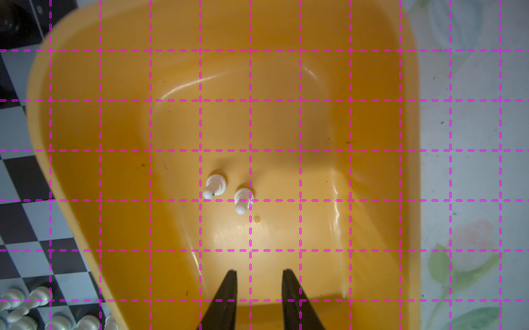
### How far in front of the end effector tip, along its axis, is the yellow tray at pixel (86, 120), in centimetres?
Roughly 4 cm.

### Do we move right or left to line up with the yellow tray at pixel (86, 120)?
Easy: left.

